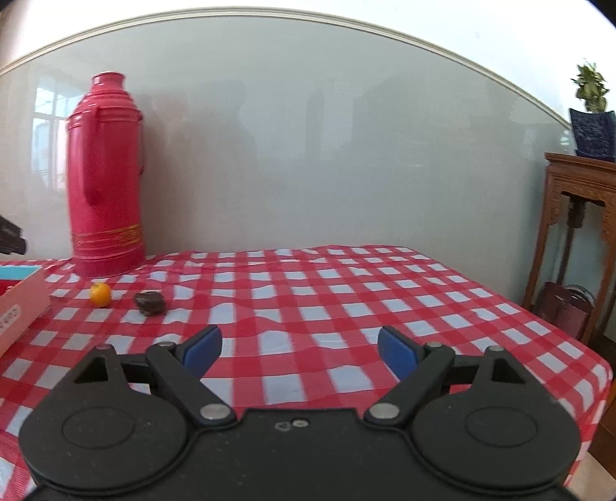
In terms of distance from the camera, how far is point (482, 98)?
595mm

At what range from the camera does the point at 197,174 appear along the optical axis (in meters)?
0.530

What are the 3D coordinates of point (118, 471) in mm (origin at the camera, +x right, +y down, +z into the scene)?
(-32, 37, 33)

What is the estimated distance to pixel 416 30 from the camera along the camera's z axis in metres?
0.515

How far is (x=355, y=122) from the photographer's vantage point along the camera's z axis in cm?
56.2

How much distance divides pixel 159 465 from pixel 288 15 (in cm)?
71.3

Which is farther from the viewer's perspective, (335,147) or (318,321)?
(335,147)

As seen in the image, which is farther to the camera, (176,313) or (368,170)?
(368,170)

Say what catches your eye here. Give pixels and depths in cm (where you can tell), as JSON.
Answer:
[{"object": "dark fruit", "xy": [150, 303], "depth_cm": 29.8}, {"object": "flask", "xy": [106, 177], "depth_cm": 36.4}, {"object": "checked bench", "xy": [347, 293], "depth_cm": 39.4}, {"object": "box", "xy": [23, 305]}, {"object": "orange", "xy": [100, 294], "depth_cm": 30.0}]

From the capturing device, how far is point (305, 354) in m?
0.255

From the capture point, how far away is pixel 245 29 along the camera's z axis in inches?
17.76

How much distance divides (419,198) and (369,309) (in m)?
0.416

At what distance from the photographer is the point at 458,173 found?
64.5cm

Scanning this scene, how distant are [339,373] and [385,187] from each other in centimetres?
49.9

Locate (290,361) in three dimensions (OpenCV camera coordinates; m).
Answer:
(-0.010, 0.089, 0.245)

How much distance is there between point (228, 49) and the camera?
1.511 ft

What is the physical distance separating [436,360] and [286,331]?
223 millimetres

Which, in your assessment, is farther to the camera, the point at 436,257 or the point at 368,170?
the point at 436,257
